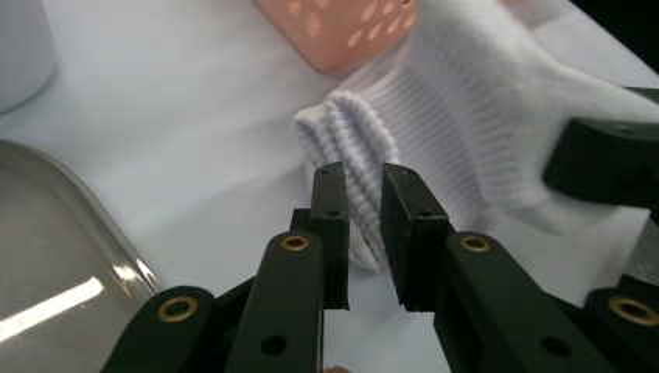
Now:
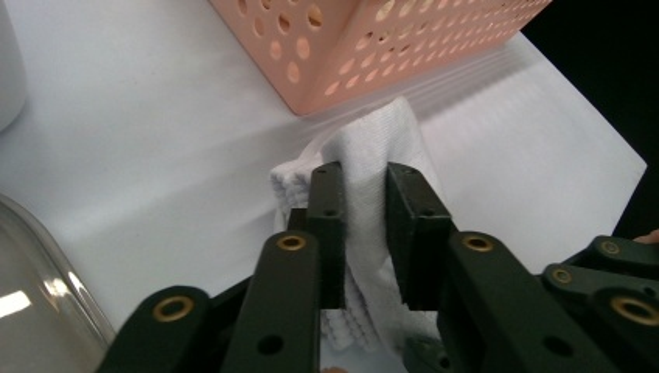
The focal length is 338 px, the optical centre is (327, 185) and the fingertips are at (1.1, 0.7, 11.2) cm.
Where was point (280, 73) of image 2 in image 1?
[300, 29]
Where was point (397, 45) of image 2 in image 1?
out of view
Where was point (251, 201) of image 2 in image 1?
[279, 154]
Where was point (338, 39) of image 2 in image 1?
out of view
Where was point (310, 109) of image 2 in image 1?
[332, 65]
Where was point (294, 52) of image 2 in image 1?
[313, 1]
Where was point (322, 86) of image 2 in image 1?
[344, 34]
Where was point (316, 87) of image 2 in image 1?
[337, 40]
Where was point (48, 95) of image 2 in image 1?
[75, 61]
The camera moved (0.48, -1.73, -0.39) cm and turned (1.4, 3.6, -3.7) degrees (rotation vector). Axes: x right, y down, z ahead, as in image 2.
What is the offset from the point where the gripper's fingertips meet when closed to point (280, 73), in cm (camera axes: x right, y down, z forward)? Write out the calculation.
Match in image 1: (300, 29)
Lens distortion: small
With the camera's turn undone = (300, 29) rotated by (-1.4, -3.6, 3.7) degrees = (289, 36)
Parallax in y = 36 - 73 = -37 px
Pixels from centre = 36 - 185 = -149 px
Depth = (focal length * move down - pixels from centre * move ahead) / parallax = (338 * (-1.73) - (-149) * (-0.39)) / (-37) = (-584.74 - 58.11) / (-37) = -642.85 / (-37) = 17.4 cm
Right of the camera = (x - centre x) * depth / focal length = (280 - 327) * 17.4 / 338 = -2.4 cm
Down from the camera = (y - centre y) * depth / focal length = (73 - 185) * 17.4 / 338 = -5.8 cm
From the fingertips = (right, down, depth) - fingertips = (-2.4, -5.8, 17.4) - (1.1, 0.7, 11.2) = (-3.5, -6.5, 6.2) cm
Would closing now pinch that exact spot? no
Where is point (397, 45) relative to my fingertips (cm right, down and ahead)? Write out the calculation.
Match in image 1: out of view, so can't triangulate
Depth ~ 16.4 cm
Right of the camera = (x - centre x) * depth / focal length = (397 - 327) * 16.4 / 338 = 3.4 cm
Down from the camera = (y - centre y) * depth / focal length = (45 - 185) * 16.4 / 338 = -6.8 cm
From the fingertips = (right, down, depth) - fingertips = (3.4, -6.8, 16.4) - (1.1, 0.7, 11.2) = (2.3, -7.5, 5.2) cm
Would closing now pinch that exact spot? no
